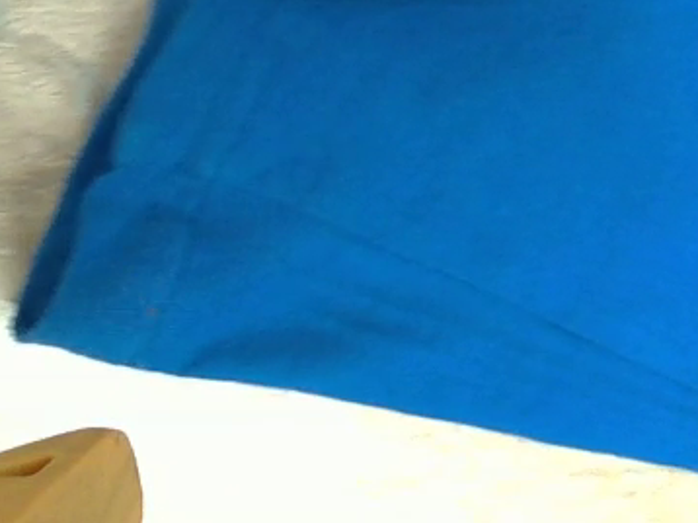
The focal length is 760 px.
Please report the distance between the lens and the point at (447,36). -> 13.6 cm
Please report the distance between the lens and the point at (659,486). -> 21.2 cm
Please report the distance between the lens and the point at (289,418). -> 15.7 cm
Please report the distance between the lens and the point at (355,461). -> 16.7 cm
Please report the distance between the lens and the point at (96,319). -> 13.3 cm
